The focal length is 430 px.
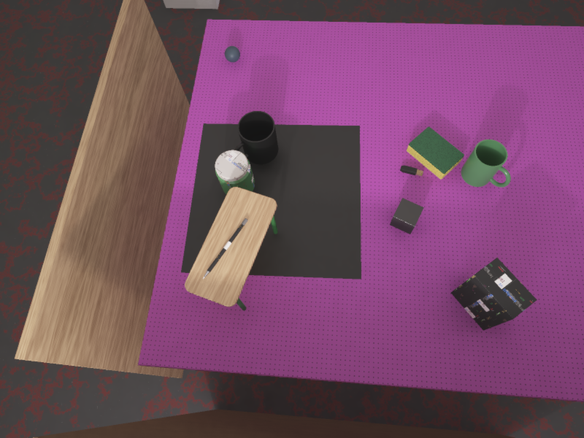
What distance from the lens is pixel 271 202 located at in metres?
0.889

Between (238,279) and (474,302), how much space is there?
472 millimetres

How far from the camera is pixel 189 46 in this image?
8.065 ft

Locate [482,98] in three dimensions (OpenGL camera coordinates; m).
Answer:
(0.496, 0.314, -1.122)

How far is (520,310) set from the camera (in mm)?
771

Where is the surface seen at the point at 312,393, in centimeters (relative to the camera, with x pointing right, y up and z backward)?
(8.4, -70.1, -173.8)

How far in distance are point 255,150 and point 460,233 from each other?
51.3 centimetres

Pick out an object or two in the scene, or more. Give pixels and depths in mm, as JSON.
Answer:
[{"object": "ball", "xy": [232, 54], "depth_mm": 1173}, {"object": "plug", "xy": [411, 170], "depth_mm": 1038}, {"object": "mug", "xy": [258, 131], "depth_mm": 1090}, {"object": "pen", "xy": [225, 247], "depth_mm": 849}]

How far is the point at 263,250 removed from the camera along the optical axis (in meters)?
0.995

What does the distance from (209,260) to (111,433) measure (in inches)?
13.13

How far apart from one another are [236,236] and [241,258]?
0.045 metres

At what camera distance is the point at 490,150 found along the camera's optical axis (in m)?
0.995

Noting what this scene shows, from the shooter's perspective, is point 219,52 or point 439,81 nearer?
point 439,81

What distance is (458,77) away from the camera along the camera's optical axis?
3.774ft

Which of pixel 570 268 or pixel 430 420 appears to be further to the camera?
pixel 430 420

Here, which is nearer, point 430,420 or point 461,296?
point 461,296

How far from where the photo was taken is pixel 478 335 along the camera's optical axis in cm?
90.1

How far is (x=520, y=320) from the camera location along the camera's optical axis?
909 mm
